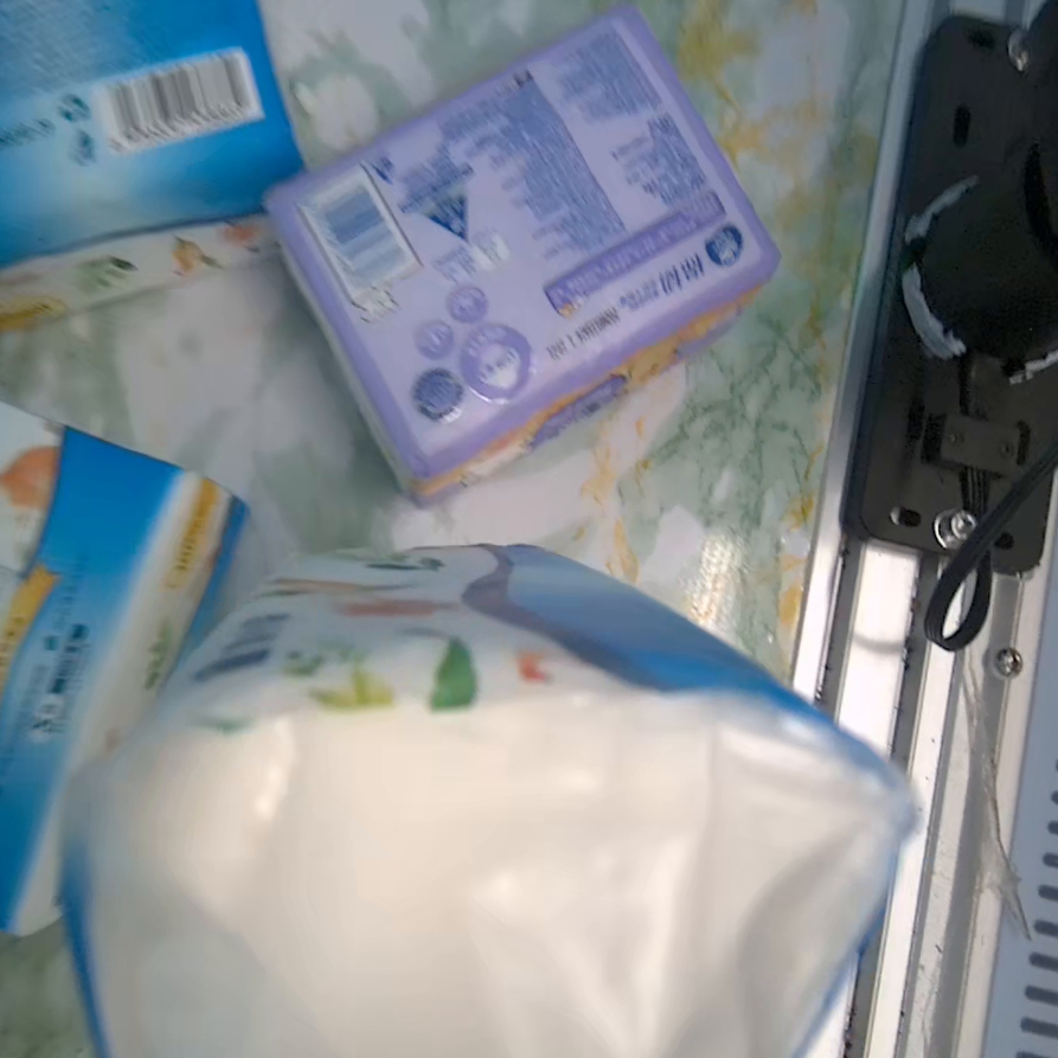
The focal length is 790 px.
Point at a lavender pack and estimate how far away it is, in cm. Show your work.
Location: (526, 256)
Edge pixels: (336, 354), (720, 150)
Size in pixels = sqrt((720 - 336)^2 + (354 - 150)^2) = 435 px
Actual size: about 12.8 cm
Distance = focal length * actual size / size in pixels = 790 * 12.8 / 435 = 23.2 cm
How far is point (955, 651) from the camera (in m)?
0.292
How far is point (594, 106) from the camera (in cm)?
23.8
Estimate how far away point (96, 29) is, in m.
0.238
